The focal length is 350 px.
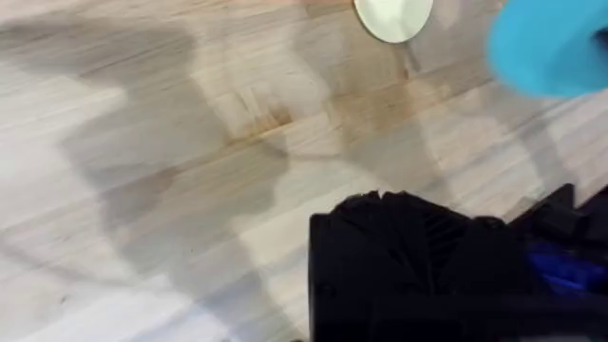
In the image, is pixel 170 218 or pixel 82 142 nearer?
pixel 82 142

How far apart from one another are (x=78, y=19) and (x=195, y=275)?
239 millimetres

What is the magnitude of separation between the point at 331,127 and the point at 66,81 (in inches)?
9.57

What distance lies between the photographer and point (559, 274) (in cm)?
51.1

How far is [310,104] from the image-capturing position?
1.192ft

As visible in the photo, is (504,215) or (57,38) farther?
(504,215)

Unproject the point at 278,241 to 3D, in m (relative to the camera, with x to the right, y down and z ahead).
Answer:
(-0.025, 0.074, 0.380)

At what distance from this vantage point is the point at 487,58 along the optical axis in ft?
1.563

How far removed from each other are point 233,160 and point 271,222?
0.082m

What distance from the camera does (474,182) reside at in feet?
1.696

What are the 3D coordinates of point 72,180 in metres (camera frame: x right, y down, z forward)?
(-0.184, 0.005, 0.278)

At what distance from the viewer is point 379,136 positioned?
0.415 m

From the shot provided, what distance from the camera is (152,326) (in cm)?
33.4

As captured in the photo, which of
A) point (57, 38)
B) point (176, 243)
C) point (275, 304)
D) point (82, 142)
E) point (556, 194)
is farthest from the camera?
point (556, 194)

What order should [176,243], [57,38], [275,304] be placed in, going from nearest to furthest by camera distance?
1. [57,38]
2. [176,243]
3. [275,304]

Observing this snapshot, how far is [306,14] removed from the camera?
13.39 inches

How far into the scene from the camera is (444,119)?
461mm

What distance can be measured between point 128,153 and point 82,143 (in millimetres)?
34

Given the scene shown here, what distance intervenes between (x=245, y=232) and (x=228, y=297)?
73 mm

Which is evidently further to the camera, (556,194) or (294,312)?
(556,194)

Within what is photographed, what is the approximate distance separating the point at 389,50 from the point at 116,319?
395 millimetres

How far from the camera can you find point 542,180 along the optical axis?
1.977ft

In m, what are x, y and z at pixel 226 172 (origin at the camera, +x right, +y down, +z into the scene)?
(-0.073, -0.002, 0.336)
